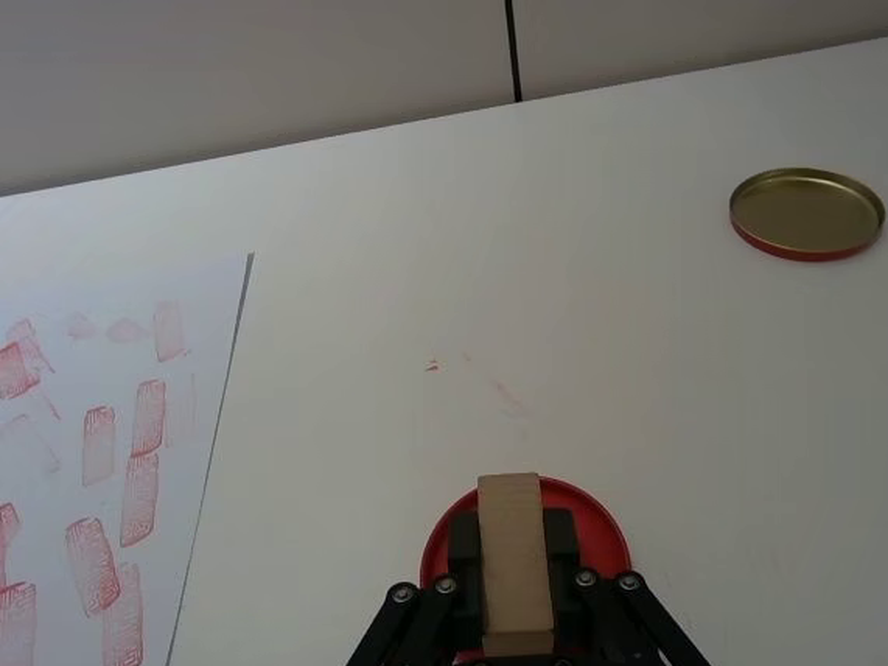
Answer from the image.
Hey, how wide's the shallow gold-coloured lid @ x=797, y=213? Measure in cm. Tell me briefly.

6.6 cm wide.

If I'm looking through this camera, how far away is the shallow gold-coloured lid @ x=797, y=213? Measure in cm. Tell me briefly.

27.8 cm or so.

